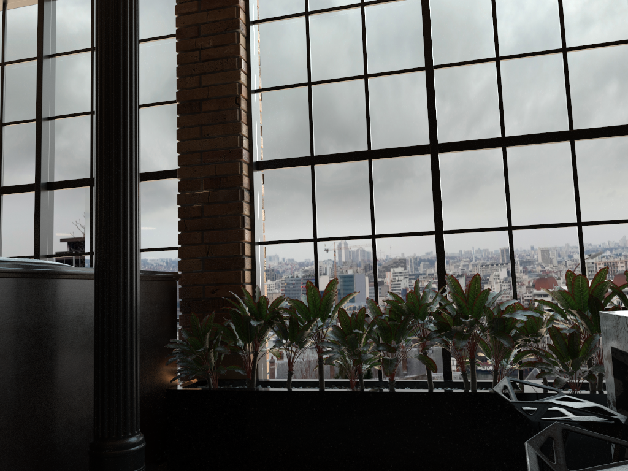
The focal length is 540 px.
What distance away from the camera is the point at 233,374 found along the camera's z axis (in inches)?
136

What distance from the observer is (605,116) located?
324cm

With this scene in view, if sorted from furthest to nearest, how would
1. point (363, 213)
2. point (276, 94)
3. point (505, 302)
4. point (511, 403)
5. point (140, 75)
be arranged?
point (140, 75) → point (276, 94) → point (363, 213) → point (505, 302) → point (511, 403)

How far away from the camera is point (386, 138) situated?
11.7ft

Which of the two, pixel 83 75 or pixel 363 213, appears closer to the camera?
pixel 363 213

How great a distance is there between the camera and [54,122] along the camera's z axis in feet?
13.9

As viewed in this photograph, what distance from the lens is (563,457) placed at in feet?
3.09

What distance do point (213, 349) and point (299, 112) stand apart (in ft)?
5.50

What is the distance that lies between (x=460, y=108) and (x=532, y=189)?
68 centimetres

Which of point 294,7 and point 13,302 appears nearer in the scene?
point 13,302

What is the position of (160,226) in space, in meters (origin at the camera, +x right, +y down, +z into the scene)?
(-1.10, -0.06, 3.91)

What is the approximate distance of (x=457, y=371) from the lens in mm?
3319

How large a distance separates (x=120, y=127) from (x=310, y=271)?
61.8 inches

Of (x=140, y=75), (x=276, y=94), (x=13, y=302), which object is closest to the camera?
(x=13, y=302)

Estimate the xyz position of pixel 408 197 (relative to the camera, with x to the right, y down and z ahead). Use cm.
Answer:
(61, -25, 349)

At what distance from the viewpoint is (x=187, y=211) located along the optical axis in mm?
3643

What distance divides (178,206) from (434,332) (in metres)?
2.06

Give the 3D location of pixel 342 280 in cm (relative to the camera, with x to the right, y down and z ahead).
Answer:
(19, 29, 355)

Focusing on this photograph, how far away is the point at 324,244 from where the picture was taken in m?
3.60

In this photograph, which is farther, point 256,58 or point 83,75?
point 83,75

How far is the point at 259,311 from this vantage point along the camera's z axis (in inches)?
125

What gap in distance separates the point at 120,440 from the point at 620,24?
357 cm

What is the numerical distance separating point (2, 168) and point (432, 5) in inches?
137
